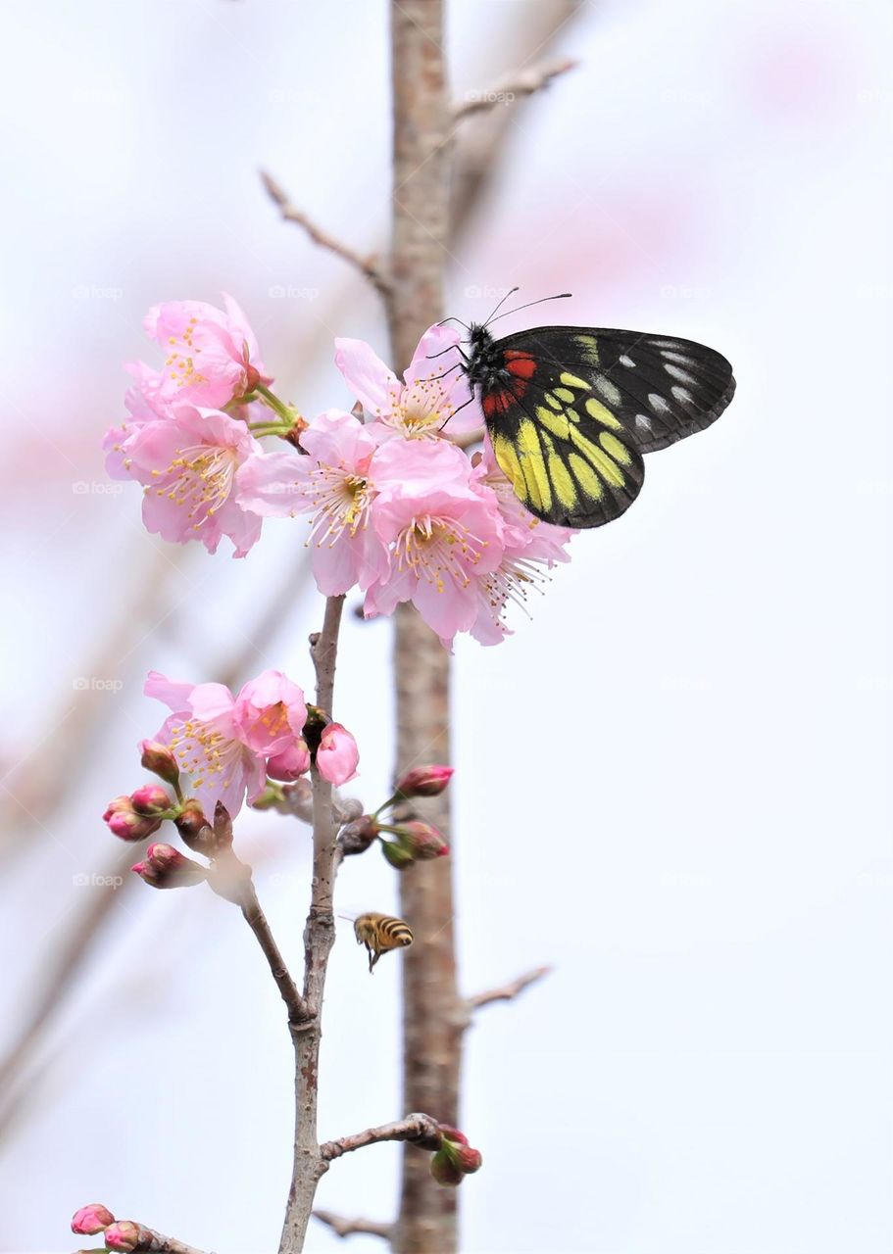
So how long's the cluster of pink blossoms at (333, 470) in centimetres?
7.1

Please tell me the depth of the unopened bud cluster at (402, 833) as seen from the camera. Measure in centimetres.
28.4

How long does the side branch fork at (325, 237) measure from end to end in centimetres?
3.4

